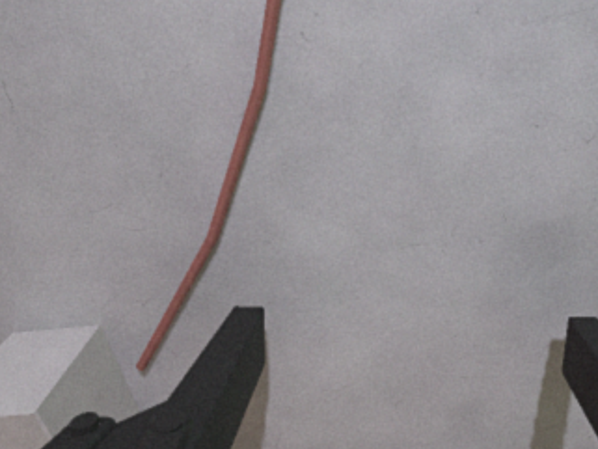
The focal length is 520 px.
**Compute the norm of the vector from the block at (30, 399) to point (418, 425). Measure in centimeters.**
11.3 centimeters

**Need depth of the block at (30, 399) from the camera. Measure in centimeters.**
15.1 centimeters

**Order point (261, 32) and point (51, 297) by distance to the camera: which is closest?**
point (261, 32)

**Looking from the camera, how much further away is point (434, 418) than point (377, 250) (centimeters)?**
2.9 centimeters

**How far back from the lens is point (379, 442) (centimeters)?**
18.4 centimeters

**Which is the closer of the two, point (418, 425) or point (541, 120)?**
point (541, 120)

**Distance from point (261, 32) to point (541, 120) (centimeters)?**
7.0 centimeters

